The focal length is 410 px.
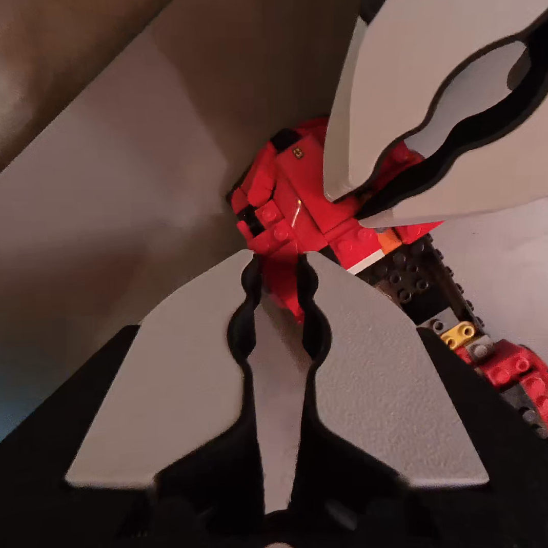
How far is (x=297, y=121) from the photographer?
16.3 centimetres

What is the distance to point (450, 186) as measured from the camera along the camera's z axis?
109 millimetres

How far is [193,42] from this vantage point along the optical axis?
15.9cm

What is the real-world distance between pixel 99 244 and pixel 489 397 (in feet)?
0.497

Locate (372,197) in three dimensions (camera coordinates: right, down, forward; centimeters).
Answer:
(3.3, -2.4, 13.3)

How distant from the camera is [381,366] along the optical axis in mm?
84

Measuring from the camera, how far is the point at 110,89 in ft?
0.532

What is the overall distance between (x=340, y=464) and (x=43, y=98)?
18.5 centimetres

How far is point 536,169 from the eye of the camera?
0.099 m

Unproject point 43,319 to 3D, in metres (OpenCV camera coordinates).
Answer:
(-0.097, 0.019, 0.177)

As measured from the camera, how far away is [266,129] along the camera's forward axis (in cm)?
16.4

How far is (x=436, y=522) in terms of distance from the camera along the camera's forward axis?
0.057 metres

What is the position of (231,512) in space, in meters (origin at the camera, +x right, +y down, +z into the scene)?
(-0.019, 0.110, 0.186)

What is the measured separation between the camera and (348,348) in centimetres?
8.8
